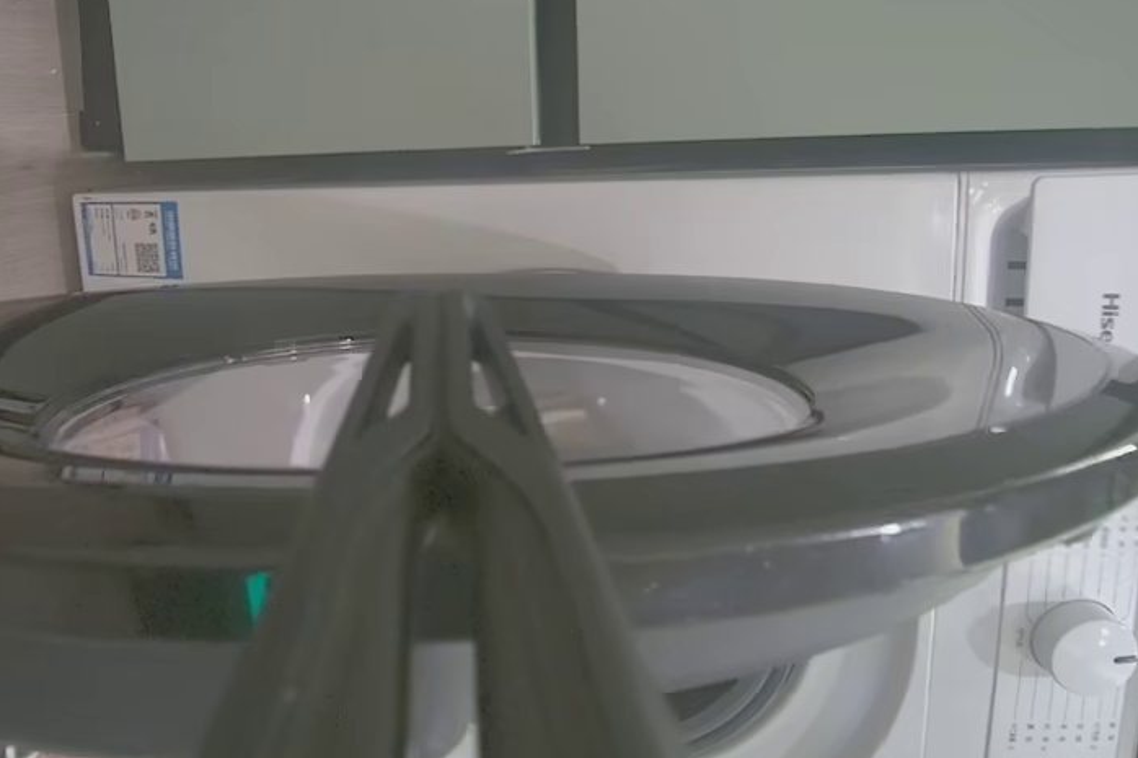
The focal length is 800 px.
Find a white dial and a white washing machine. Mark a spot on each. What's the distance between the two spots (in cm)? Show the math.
White dial: at (1086, 646), depth ~ 49.3 cm
White washing machine: at (962, 719), depth ~ 54.0 cm
Gap across the image ~ 8.9 cm
Depth gap = 54.0 - 49.3 = 4.7 cm
Total distance = sqrt(gap across the image**2 + depth gap**2) = sqrt(8.9**2 + 4.7**2) = 10.1 cm
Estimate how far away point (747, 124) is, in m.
0.541
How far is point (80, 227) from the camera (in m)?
0.750
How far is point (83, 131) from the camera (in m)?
0.778
